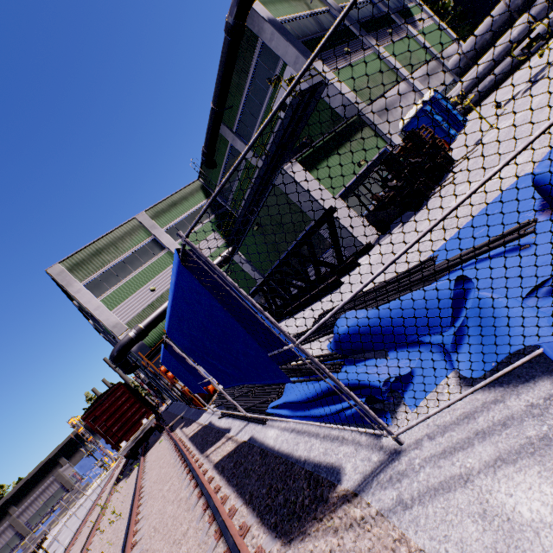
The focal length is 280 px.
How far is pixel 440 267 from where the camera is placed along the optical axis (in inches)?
180

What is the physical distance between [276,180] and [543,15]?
21.6m

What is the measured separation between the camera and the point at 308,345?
840 centimetres

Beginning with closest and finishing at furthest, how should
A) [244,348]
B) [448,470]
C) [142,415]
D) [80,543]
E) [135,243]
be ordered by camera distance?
[448,470] < [244,348] < [80,543] < [142,415] < [135,243]

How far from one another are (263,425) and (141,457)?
16614mm

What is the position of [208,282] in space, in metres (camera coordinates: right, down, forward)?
(-0.85, 0.07, 3.48)

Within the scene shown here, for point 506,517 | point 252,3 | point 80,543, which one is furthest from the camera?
point 252,3

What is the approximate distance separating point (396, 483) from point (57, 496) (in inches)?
3011

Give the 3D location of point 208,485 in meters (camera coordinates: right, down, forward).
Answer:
(-1.40, 4.31, 5.71)

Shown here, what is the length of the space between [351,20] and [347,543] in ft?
93.2

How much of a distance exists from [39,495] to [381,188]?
76658 millimetres

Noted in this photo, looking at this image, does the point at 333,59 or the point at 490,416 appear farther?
the point at 333,59

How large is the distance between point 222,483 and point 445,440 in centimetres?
451

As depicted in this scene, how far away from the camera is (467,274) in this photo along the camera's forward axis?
13.0 ft

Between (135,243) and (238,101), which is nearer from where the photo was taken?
(238,101)

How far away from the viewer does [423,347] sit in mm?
3773

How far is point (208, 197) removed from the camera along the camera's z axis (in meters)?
29.3

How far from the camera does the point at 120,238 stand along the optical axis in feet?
79.6

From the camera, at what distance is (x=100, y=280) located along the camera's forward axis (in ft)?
73.8

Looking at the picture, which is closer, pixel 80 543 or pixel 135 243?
pixel 80 543

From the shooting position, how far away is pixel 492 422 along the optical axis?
93.0 inches

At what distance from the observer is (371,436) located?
133 inches

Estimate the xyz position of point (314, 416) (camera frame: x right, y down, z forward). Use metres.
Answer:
(0.62, 2.31, 4.58)
